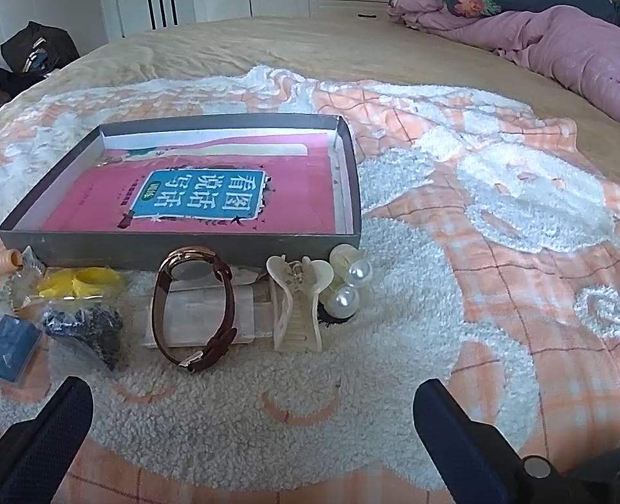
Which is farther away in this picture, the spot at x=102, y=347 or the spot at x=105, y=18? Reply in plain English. That's the spot at x=105, y=18.
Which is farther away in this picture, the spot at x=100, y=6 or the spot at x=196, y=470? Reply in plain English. That's the spot at x=100, y=6.
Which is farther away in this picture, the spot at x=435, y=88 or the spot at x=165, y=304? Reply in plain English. That's the spot at x=435, y=88.
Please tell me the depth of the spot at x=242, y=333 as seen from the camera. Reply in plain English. The spot at x=242, y=333 sits about 23.7 cm away.
